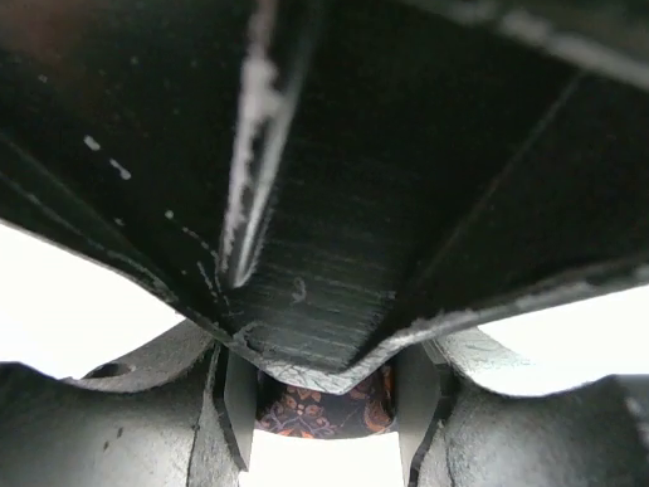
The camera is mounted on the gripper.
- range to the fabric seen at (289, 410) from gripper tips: 42 mm
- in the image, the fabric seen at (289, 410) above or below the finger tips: below
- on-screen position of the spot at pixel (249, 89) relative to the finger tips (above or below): above
